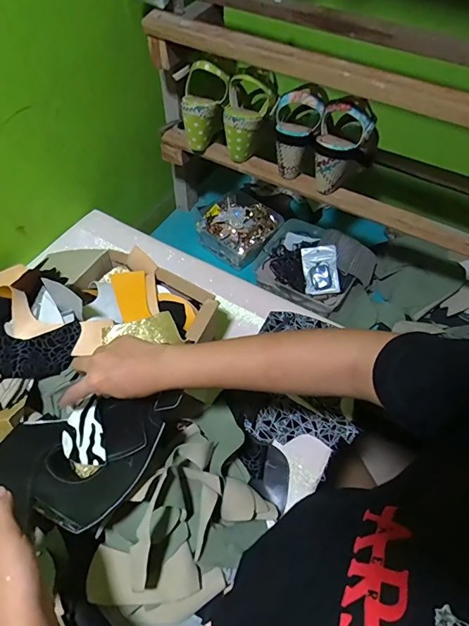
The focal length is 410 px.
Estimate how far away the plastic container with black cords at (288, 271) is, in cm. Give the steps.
Opposite edges: (265, 245), (351, 287)
Physical span ≈ 20.4 cm
Apparent span = √((351 − 265)² + (287 − 245)²) = 96 px
Distance = focal length × physical span / apparent span = 410 × 20.4 / 96 = 87.1 cm
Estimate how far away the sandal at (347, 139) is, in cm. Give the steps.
Opposite edges: (334, 99), (334, 192)
Physical span ≈ 14.8 cm
Apparent span = 192 − 99 = 93 px
Distance = focal length × physical span / apparent span = 410 × 14.8 / 93 = 65.2 cm
